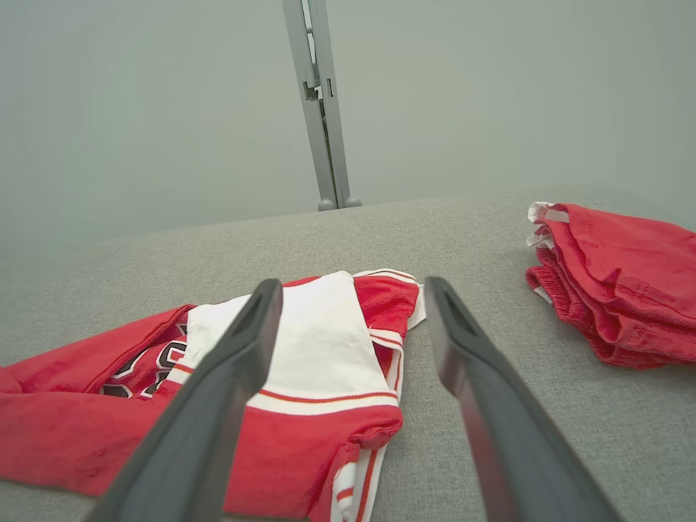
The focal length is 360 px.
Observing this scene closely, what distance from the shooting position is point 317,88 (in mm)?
746

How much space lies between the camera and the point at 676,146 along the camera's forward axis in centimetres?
79.1

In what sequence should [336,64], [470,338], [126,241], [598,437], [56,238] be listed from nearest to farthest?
[470,338] < [598,437] < [126,241] < [336,64] < [56,238]

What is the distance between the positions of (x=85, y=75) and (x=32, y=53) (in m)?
0.114

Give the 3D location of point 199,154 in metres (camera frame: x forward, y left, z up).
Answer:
(0.821, 0.346, 0.248)

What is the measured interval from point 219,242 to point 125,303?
13.5 cm

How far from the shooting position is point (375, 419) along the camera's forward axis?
0.207m

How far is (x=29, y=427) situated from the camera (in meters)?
0.221

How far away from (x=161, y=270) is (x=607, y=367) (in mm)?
443

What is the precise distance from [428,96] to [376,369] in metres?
0.670

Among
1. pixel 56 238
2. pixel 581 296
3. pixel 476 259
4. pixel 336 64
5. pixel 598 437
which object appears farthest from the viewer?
pixel 56 238

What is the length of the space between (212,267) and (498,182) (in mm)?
694

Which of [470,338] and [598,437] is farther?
[598,437]

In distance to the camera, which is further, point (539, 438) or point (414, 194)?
point (414, 194)

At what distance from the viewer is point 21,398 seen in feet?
0.758

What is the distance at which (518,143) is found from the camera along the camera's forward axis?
797mm

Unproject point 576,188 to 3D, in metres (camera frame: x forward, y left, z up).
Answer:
(0.504, -0.321, 0.101)

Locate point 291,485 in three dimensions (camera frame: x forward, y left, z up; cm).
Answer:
(19.0, 3.1, -12.1)

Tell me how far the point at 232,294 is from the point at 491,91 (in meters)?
0.682

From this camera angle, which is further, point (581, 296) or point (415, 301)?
point (415, 301)

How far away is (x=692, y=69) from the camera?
2.308 ft

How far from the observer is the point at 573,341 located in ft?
0.874

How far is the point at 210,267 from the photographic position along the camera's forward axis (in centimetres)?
41.3
